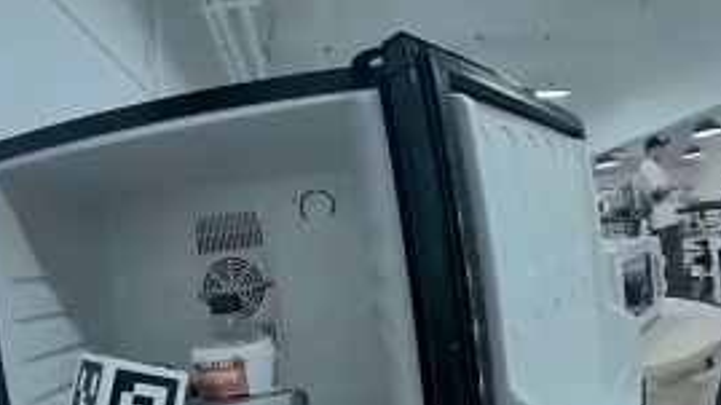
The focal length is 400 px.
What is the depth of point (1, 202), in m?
0.336
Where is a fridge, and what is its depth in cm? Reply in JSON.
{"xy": [400, 215], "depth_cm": 30.5}
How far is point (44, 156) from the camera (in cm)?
32.3
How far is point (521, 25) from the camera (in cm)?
438.7
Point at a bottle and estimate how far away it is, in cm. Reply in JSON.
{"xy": [239, 360], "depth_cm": 36.7}
